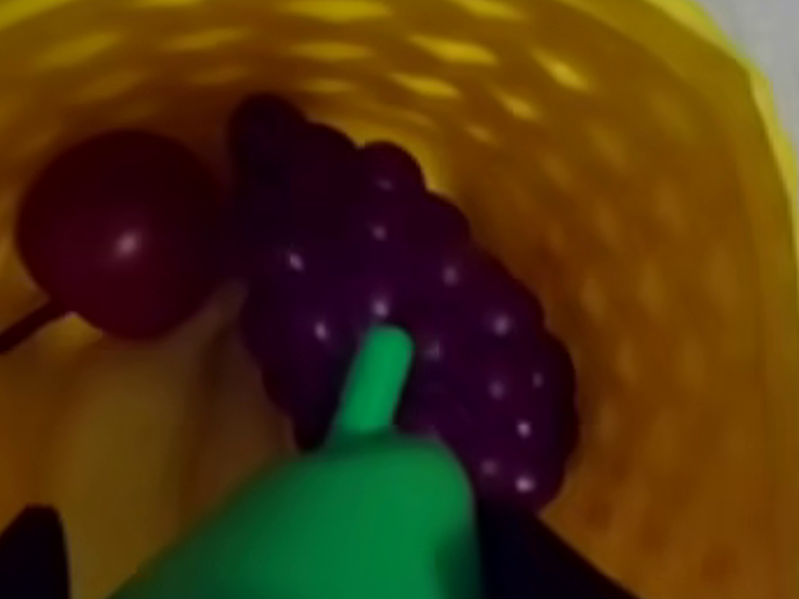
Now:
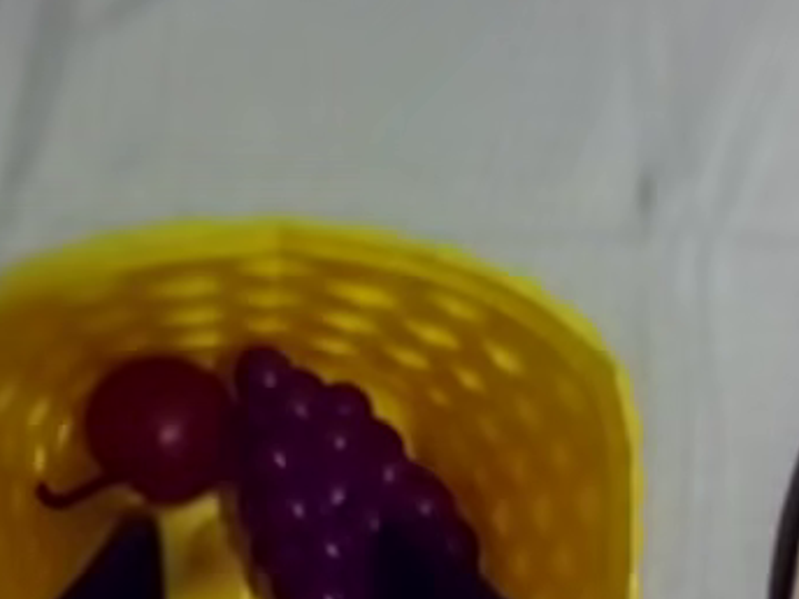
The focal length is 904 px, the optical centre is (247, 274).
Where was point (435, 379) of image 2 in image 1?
[472, 110]
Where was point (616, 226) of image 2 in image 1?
out of view
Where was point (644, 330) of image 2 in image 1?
[736, 13]
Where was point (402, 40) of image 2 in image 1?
out of view
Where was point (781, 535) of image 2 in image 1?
out of view
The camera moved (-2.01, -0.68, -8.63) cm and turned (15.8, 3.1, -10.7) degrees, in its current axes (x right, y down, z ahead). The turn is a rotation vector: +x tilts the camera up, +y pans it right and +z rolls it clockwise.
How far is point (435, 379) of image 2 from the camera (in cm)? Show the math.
Match in image 1: (472, 110)
Lens distortion: too large to triangulate
Depth by eye ~ 28.3 cm
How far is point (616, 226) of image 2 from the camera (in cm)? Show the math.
Match in image 1: out of view, so can't triangulate
Depth by eye ~ 34.2 cm
